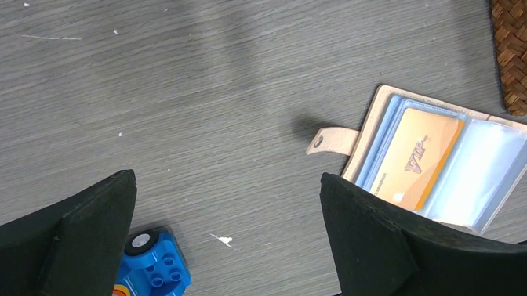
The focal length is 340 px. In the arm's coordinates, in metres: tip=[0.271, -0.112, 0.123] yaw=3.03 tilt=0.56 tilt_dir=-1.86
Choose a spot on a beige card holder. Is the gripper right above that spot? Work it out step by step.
Beige card holder: at (347, 142)
Where the gripper would land: (211, 114)
Error right in the picture ≈ 0.108 m
Error up in the picture ≈ -0.025 m
Picture right, in the arm's axes = (cos(yaw), sin(yaw)) = (cos(3.03), sin(3.03)) = (-0.994, 0.111)
Picture up, in the arm's axes = (-sin(yaw), cos(yaw)) = (-0.111, -0.994)
Move = error right × picture right + error up × picture up = 0.108 × (-0.994, 0.111) + (-0.025) × (-0.111, -0.994) = (-0.105, 0.037) m
New position = tip + move = (0.271, -0.112) + (-0.105, 0.037) = (0.166, -0.075) m
Length of the move = √((-0.105)² + 0.037²) = 0.111 m
Lined up (within 0.02 m)? 0.111 ≥ 0.02, so no
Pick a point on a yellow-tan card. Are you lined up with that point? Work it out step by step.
Yellow-tan card: at (427, 131)
Where the gripper would land: (211, 114)
Error right in the picture ≈ 0.171 m
Error up in the picture ≈ -0.015 m
Picture right, in the arm's axes = (cos(yaw), sin(yaw)) = (cos(3.03), sin(3.03)) = (-0.994, 0.111)
Picture up, in the arm's axes = (-sin(yaw), cos(yaw)) = (-0.111, -0.994)
Move = error right × picture right + error up × picture up = 0.171 × (-0.994, 0.111) + (-0.015) × (-0.111, -0.994) = (-0.168, 0.034) m
New position = tip + move = (0.271, -0.112) + (-0.168, 0.034) = (0.103, -0.078) m
Length of the move = √((-0.168)² + 0.034²) = 0.171 m
Lined up (within 0.02 m)? 0.171 ≥ 0.02, so no
